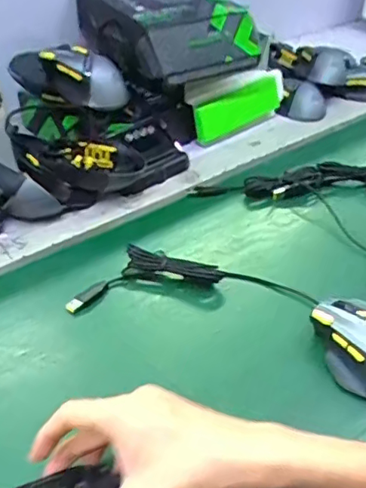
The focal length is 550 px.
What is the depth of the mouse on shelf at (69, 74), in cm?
65.2
